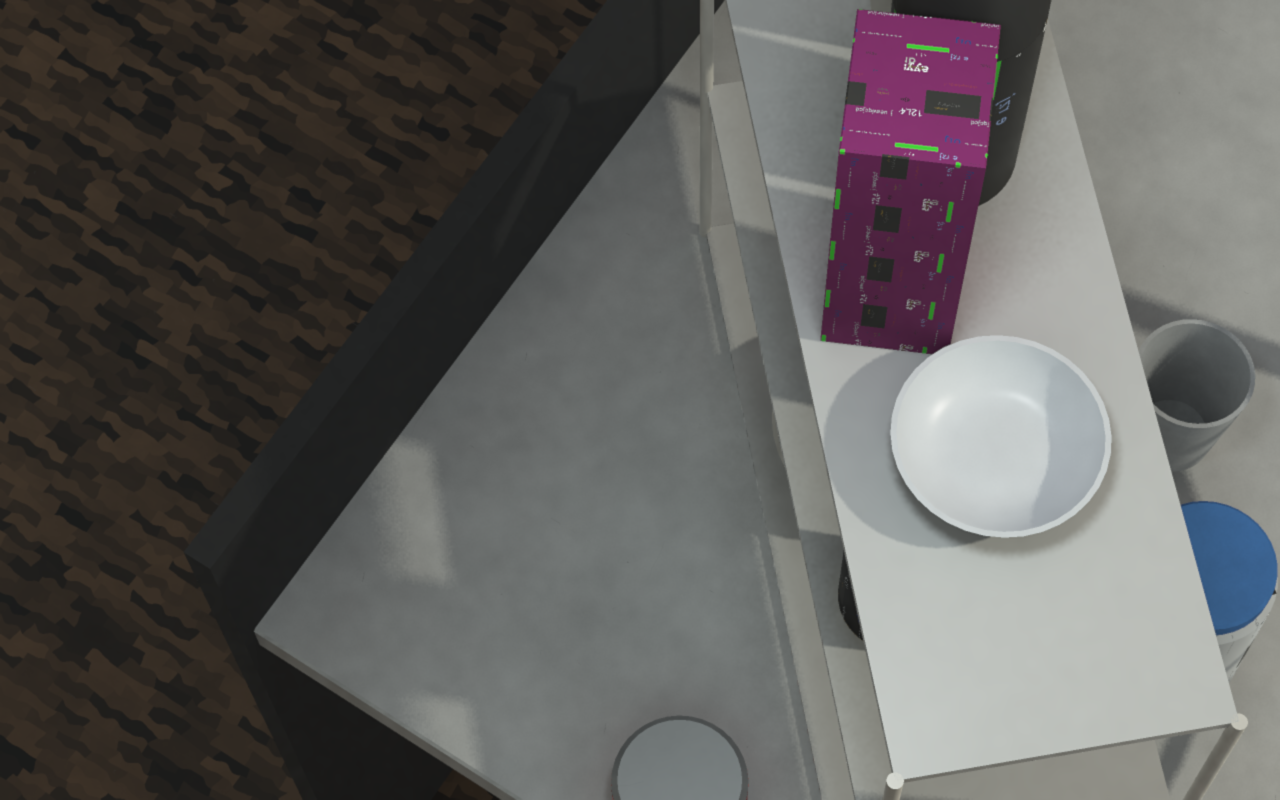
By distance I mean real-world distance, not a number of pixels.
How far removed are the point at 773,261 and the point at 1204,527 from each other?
0.990 feet

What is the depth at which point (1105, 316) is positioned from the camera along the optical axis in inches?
55.67

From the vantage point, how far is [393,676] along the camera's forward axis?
5.724ft

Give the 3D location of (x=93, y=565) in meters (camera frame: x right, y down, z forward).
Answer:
(-0.505, 0.153, 2.511)

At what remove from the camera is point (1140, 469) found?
1.379 m

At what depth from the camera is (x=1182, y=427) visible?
170.2cm

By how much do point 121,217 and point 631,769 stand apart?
3.849 ft

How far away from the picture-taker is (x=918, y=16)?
1.255 meters

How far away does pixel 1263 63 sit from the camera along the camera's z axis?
75.52 inches

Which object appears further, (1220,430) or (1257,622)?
(1220,430)

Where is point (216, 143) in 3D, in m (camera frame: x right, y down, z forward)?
(-0.419, -0.254, 2.691)

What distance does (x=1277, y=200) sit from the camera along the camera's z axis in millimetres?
1873

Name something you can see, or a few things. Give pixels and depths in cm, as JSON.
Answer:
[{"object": "cup", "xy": [1195, 385], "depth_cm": 178.6}]

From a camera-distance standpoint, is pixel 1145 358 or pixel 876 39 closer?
pixel 876 39

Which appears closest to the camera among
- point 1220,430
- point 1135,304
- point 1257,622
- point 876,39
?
point 876,39

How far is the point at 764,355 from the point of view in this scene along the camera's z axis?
1.617 meters

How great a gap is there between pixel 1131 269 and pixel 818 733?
1.304ft

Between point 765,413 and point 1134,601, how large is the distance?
0.494 m
